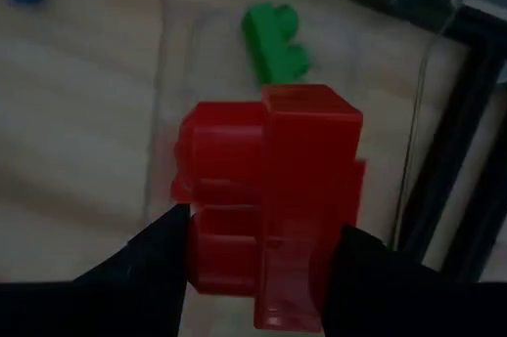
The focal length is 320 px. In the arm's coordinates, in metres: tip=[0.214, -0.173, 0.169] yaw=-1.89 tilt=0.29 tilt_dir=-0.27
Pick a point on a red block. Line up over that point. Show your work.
Red block: at (278, 191)
Where the gripper would land: (247, 216)
Gap right in the picture ~ 0.004 m
Gap up in the picture ~ 0.013 m
Picture right, in the arm's axes = (cos(yaw), sin(yaw)) = (cos(-1.89), sin(-1.89)) = (-0.314, -0.949)
Picture up, in the arm's axes = (-sin(yaw), cos(yaw)) = (0.949, -0.314)
Move = gap right * picture right + gap up * picture up = 0.004 * (-0.314, -0.949) + 0.013 * (0.949, -0.314) = (0.011, -0.008) m
Goal = tip + move = (0.214, -0.173) + (0.011, -0.008) = (0.225, -0.181) m
Length of the move = sqrt(0.011**2 + (-0.008)**2) = 0.014 m
Lined up already (within 0.02 m)? 0.014 < 0.02, so yes
